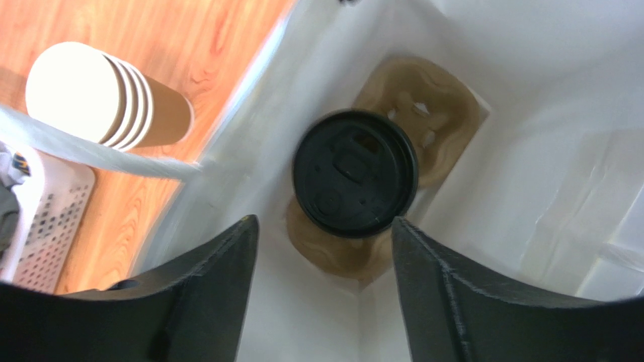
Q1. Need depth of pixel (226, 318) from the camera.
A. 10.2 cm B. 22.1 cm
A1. A

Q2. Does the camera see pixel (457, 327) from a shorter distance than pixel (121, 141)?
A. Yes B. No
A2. A

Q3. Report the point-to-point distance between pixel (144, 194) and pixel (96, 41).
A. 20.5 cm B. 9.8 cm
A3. A

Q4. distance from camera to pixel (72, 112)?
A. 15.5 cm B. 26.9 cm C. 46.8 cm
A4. B

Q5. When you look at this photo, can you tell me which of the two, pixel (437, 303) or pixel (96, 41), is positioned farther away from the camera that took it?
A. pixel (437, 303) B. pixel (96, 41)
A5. B

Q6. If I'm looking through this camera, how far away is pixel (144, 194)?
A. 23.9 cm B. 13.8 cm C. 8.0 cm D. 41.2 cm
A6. D

